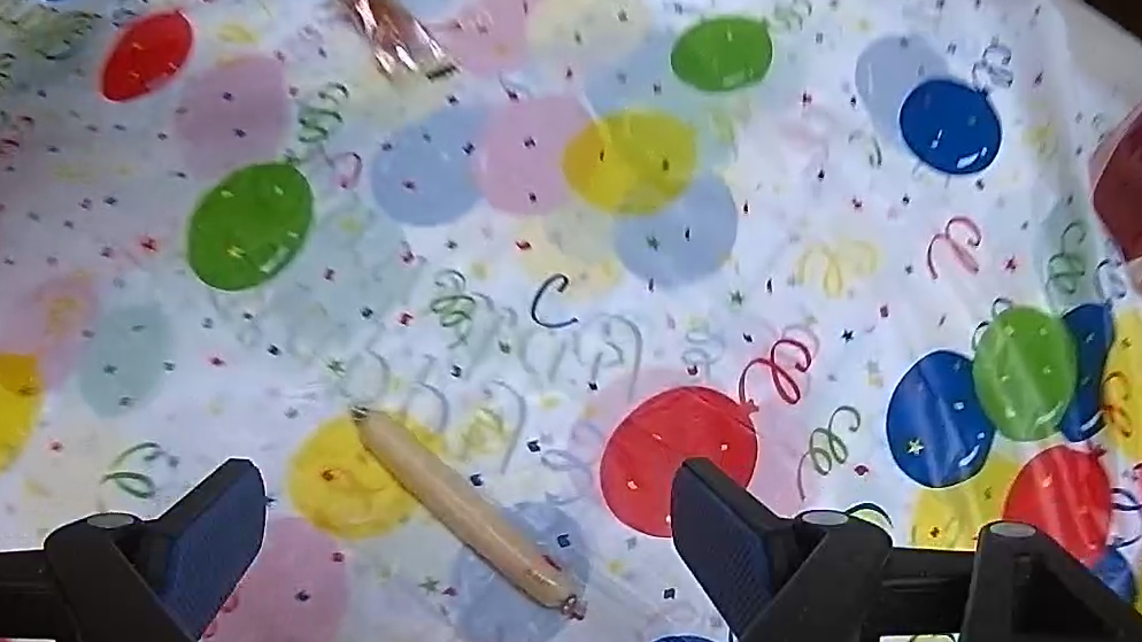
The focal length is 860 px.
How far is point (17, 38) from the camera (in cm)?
35.4
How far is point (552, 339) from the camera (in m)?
0.271
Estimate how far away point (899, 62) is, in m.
0.312
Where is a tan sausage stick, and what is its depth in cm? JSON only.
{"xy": [467, 515], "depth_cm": 24.2}
